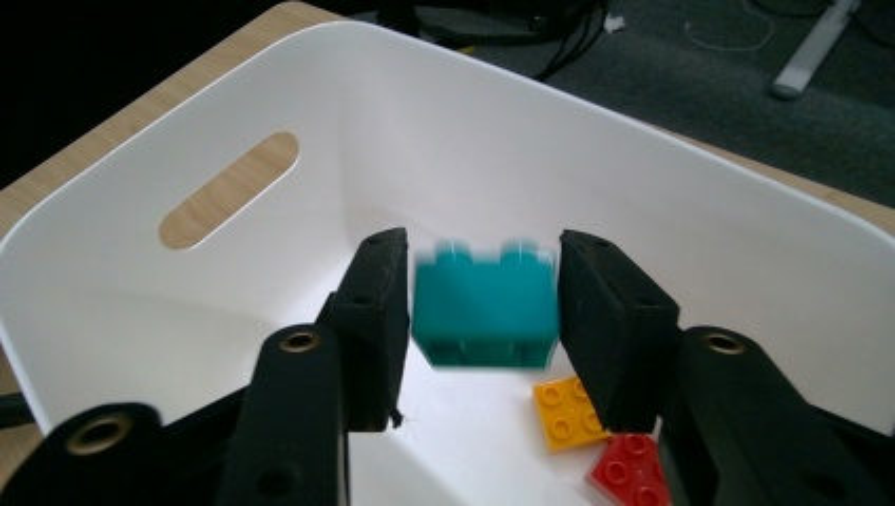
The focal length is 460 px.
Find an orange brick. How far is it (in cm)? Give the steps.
Position in the image: (570, 414)
Endpoints: (558, 381), (579, 445)
Size in the image = sqrt((579 - 558)**2 + (445 - 381)**2) = 67 px
Actual size ~ 3.0 cm
Distance = focal length * actual size / size in the image = 460 * 3.0 / 67 = 20.6 cm
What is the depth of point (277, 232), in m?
0.26
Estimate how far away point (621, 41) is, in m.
1.45
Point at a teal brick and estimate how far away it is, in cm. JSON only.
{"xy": [486, 306], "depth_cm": 9.6}
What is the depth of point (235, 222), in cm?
23.9
